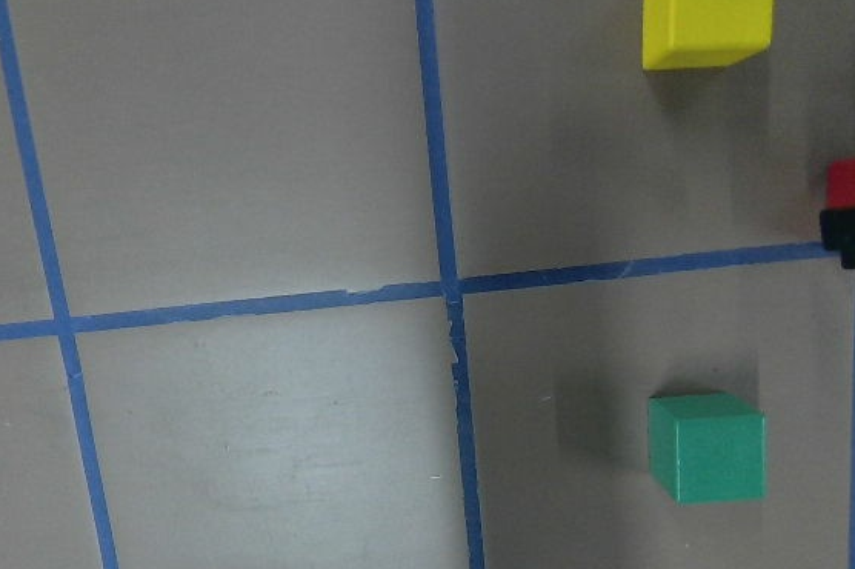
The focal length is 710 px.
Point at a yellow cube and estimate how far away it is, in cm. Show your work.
Pixel: (692, 28)
Edges: (643, 30), (771, 30)
Size in the image = 771 - 643 = 128 px
Physical size ~ 6.2 cm
Distance = focal length * physical size / size in the image = 710 * 6.2 / 128 = 34.4 cm
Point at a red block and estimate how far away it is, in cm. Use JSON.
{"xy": [854, 179], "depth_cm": 38.1}
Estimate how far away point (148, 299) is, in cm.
43.4
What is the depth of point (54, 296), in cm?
43.6
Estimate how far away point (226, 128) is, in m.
0.41
